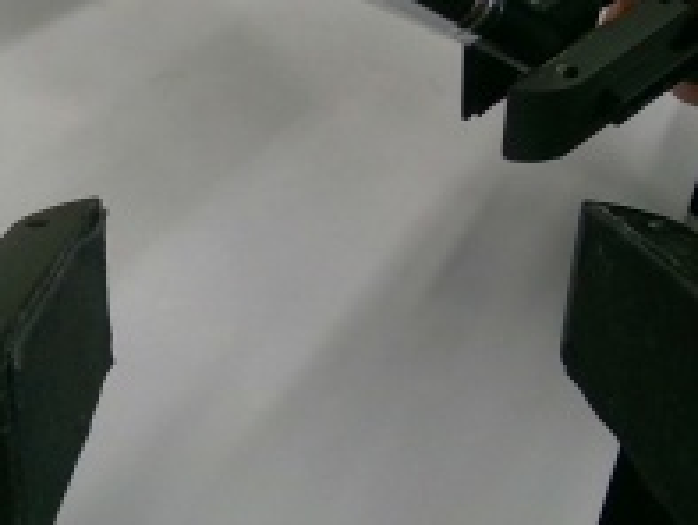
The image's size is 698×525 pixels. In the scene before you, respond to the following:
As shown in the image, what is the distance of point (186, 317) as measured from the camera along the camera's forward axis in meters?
0.214

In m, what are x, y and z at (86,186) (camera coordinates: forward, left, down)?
(0.216, 0.076, -0.022)

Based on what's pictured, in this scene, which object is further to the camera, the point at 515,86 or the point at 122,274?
the point at 122,274

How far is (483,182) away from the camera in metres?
0.311

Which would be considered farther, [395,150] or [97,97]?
[395,150]

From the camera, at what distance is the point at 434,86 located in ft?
1.065

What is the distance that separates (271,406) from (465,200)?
12.5 centimetres

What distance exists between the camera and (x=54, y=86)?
0.226 m

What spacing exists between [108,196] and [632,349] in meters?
0.163

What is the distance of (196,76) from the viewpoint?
10.19 inches

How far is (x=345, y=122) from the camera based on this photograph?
0.941 ft

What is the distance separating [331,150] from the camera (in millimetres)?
277

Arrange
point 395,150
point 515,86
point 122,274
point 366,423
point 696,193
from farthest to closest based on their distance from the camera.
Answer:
point 696,193 → point 395,150 → point 366,423 → point 122,274 → point 515,86

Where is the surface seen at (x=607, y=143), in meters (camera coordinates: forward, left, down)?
(0.372, -0.119, -0.055)

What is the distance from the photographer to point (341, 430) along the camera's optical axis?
0.225 meters

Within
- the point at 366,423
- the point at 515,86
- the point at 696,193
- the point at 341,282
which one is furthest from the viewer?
the point at 696,193

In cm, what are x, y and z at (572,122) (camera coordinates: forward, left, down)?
(16.1, -4.5, -2.8)

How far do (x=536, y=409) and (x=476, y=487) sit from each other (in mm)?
42

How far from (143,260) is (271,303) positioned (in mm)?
41

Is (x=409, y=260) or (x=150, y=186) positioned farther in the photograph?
(x=409, y=260)

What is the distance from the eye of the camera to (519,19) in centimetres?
14.7

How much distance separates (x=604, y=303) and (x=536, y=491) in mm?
165

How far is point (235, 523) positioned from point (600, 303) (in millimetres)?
124
